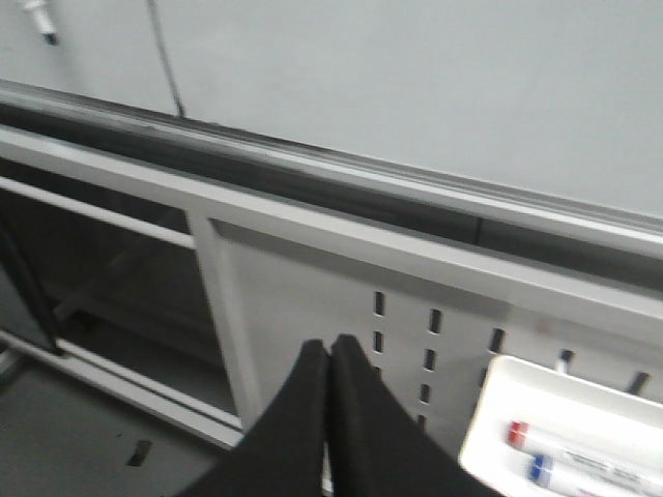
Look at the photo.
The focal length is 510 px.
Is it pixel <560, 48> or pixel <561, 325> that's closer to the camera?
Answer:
pixel <560, 48>
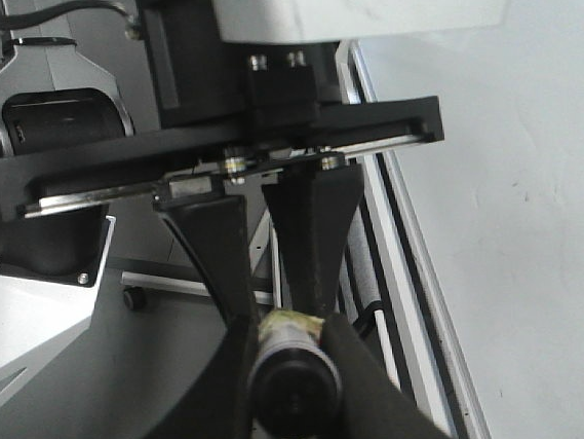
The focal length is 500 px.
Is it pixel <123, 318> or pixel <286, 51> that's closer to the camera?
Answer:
pixel <286, 51>
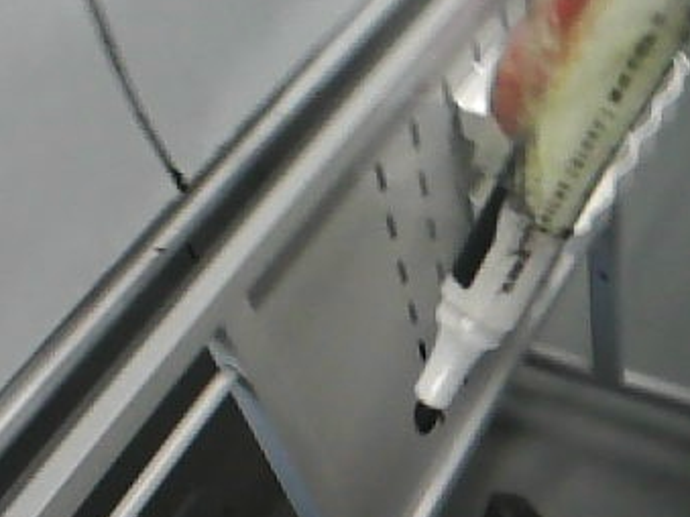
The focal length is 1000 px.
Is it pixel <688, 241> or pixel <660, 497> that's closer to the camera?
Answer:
pixel <660, 497>
